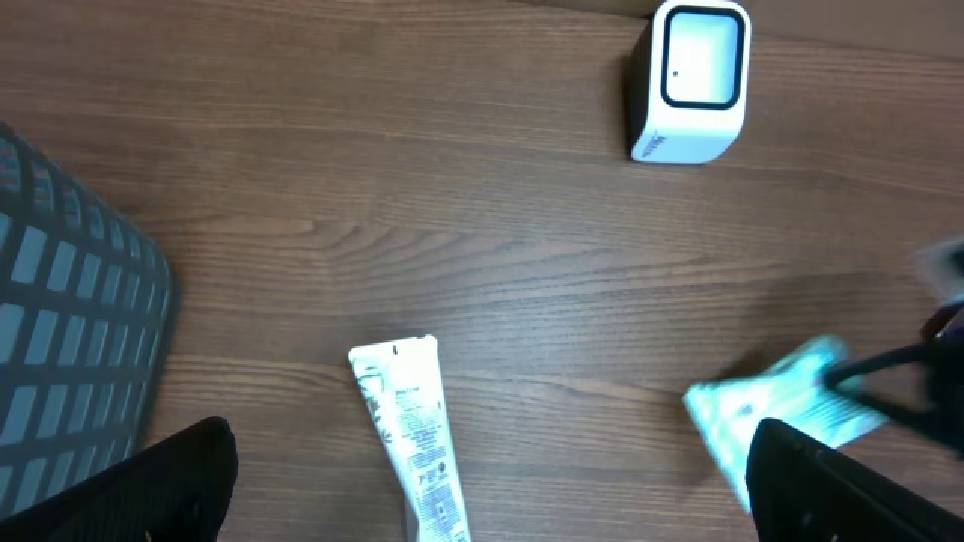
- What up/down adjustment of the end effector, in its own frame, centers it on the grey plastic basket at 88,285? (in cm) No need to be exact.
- Down: 5 cm
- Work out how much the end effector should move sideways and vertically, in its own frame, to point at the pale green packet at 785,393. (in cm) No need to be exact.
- Right: 22 cm; down: 17 cm
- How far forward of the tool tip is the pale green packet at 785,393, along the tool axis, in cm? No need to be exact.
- Approx. 21 cm
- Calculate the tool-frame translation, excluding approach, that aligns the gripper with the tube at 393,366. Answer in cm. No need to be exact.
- Left: 7 cm; down: 16 cm
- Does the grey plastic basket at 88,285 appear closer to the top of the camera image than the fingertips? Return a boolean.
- True
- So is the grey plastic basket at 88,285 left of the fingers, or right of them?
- Left
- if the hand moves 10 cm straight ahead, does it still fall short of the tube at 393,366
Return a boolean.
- True
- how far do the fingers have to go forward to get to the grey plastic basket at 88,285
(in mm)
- Approx. 165 mm
